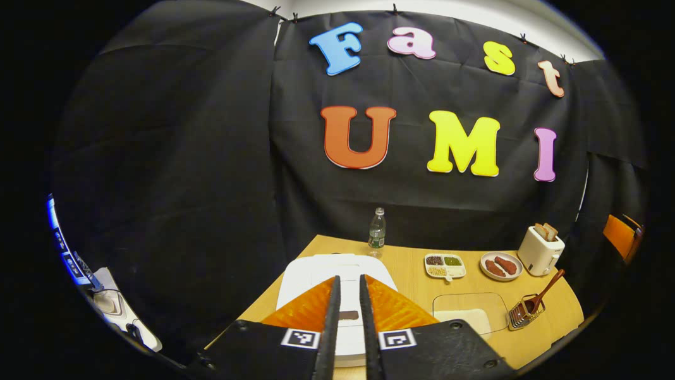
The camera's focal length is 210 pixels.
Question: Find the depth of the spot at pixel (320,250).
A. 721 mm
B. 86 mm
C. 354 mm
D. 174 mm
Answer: A

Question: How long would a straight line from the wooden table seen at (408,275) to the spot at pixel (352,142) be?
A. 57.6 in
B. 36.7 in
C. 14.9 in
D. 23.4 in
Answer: D

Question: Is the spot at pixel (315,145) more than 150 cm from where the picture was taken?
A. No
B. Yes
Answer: A

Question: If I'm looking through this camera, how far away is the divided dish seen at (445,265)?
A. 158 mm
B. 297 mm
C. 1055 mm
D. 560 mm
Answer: D

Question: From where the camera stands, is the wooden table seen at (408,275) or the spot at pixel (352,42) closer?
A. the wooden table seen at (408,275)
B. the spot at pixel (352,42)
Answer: A

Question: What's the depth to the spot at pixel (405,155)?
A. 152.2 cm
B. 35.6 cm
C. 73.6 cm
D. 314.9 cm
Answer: C

